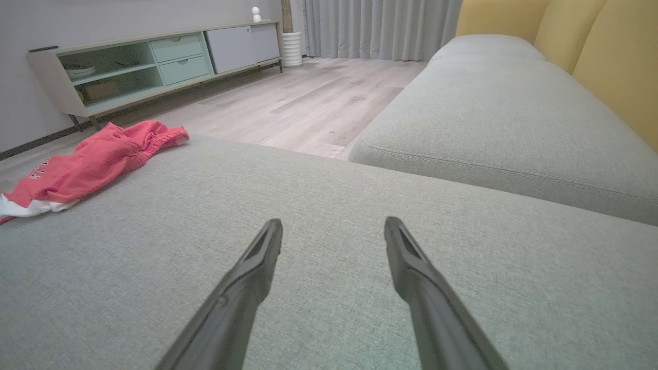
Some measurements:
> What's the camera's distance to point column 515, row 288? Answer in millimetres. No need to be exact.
Somewhere near 178 millimeters.
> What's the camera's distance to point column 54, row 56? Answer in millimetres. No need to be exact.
Somewhere near 1241 millimeters.
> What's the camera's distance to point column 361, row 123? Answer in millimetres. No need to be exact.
Somewhere near 1493 millimeters.
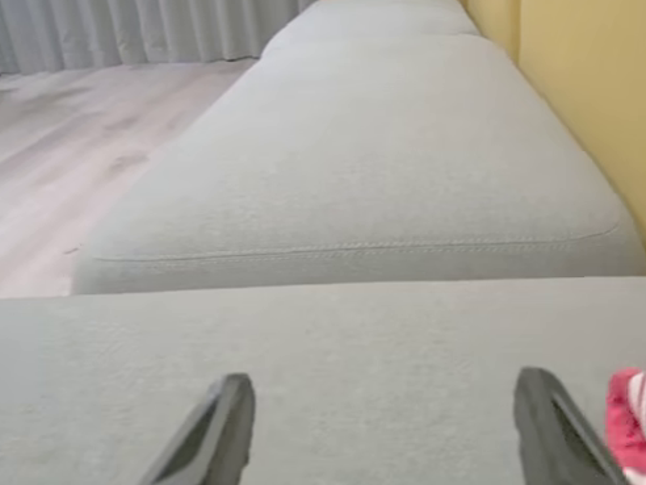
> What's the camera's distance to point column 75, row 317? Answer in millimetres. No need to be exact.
Somewhere near 424 millimeters.
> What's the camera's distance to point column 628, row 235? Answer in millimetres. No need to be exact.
Somewhere near 582 millimeters.
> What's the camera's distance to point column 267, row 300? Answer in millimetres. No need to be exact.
Somewhere near 426 millimeters.
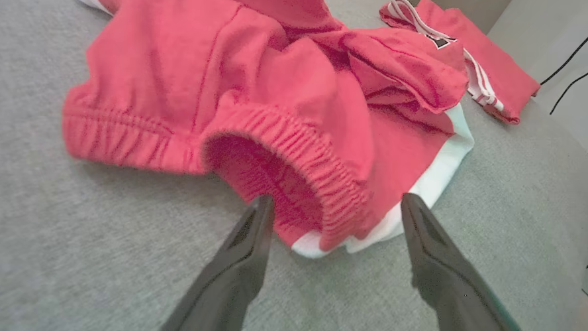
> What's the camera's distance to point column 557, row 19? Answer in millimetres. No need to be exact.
Somewhere near 770 millimeters.
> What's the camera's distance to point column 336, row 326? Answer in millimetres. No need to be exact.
Somewhere near 120 millimeters.
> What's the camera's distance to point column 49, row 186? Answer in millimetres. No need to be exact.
Somewhere near 119 millimeters.
